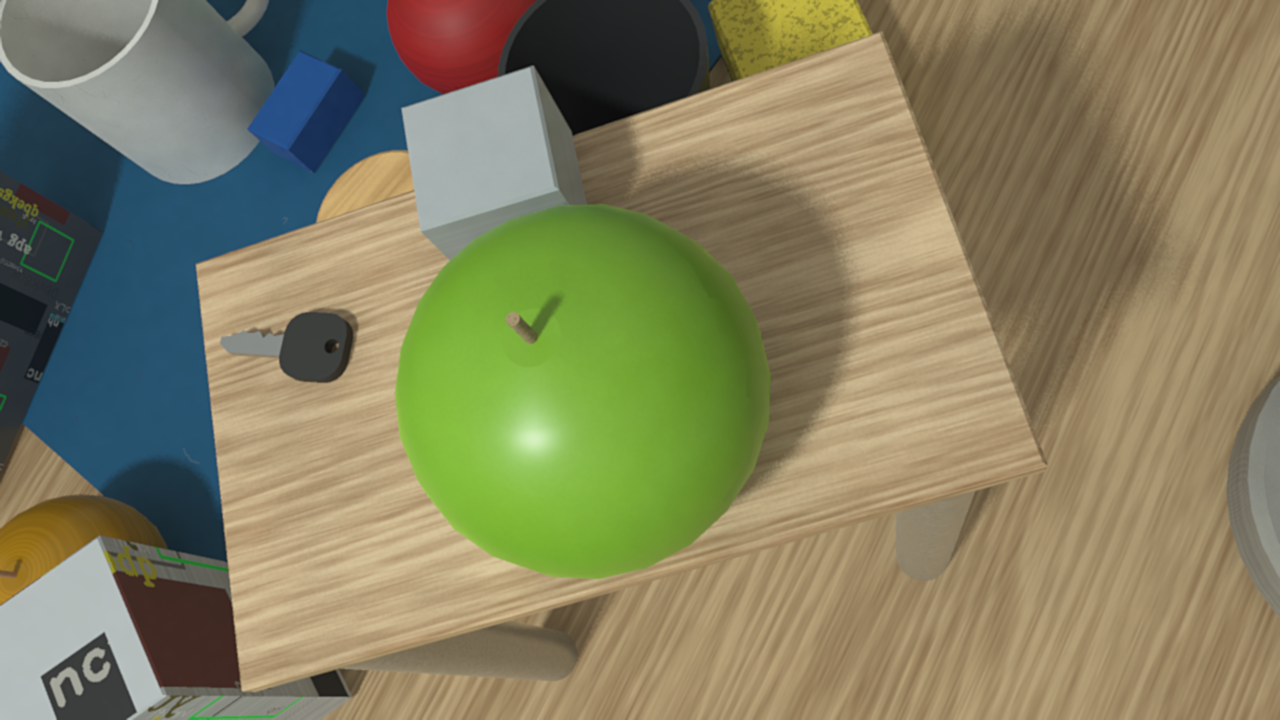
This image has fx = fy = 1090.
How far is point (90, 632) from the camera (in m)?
0.359
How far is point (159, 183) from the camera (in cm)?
57.1
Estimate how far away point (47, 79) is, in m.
0.519
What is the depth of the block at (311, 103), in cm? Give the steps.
Actual span: about 5.1 cm
Endpoints: (278, 154), (336, 67)
Span in pixels = sqrt((336 - 278)^2 + (154 - 67)^2) = 105 px
Distance from the camera = focal length * actual span / span in pixels = 1090 * 5.1 / 105 = 52.9 cm
